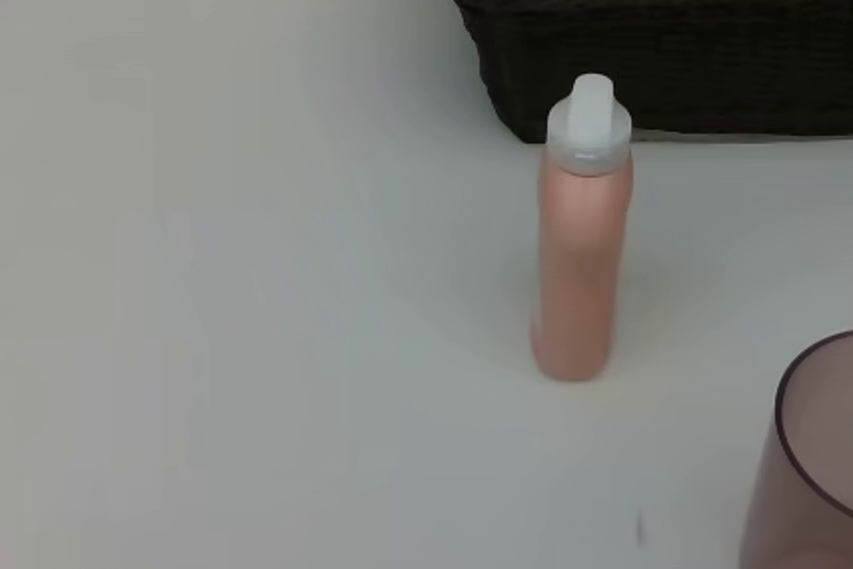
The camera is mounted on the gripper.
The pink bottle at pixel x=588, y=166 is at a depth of 397 millimetres.
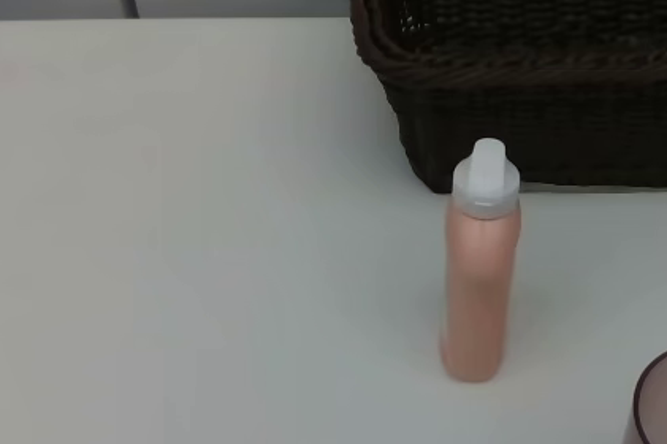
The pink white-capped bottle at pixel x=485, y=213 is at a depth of 397 millimetres.
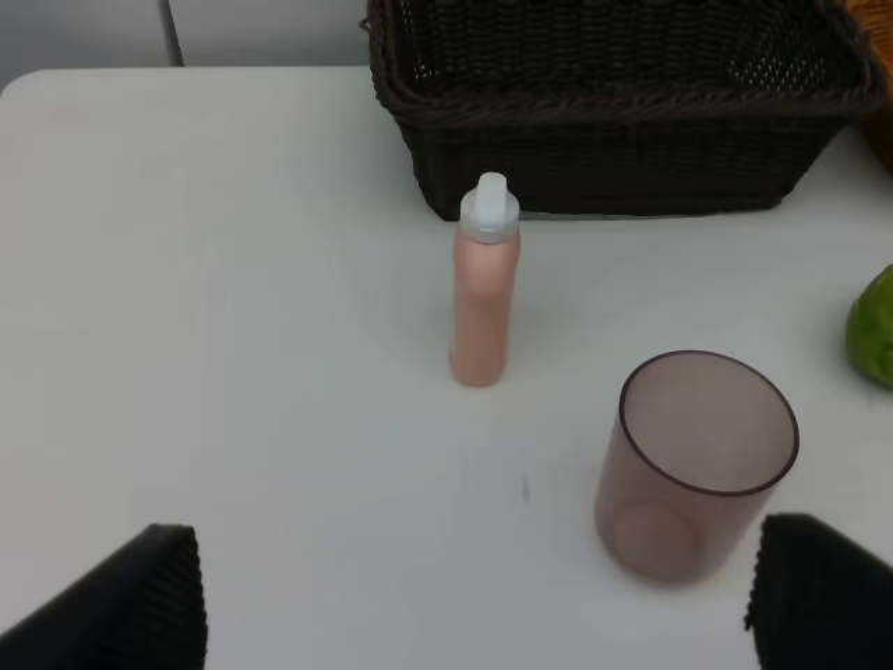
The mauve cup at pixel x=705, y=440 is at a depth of 392 millimetres.
